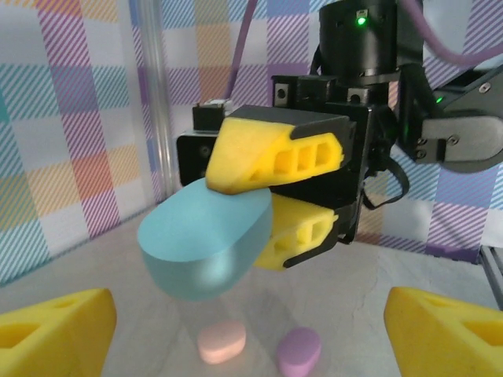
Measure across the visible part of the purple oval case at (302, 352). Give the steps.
Real size ≈ 4.8 cm
Edge pixels: (277, 352), (320, 352)
Size in the image = 320 − 277 = 43 px
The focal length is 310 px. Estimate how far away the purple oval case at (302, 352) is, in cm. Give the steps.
Depth = focal length × real size / size in the image = 310 × 4.8 / 43 = 34.6 cm
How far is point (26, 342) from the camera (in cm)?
6.3
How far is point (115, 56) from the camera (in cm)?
68.0
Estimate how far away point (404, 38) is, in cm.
20.9
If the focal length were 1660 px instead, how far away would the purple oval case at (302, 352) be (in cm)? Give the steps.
Depth = focal length × real size / size in the image = 1660 × 4.8 / 43 = 185.3 cm
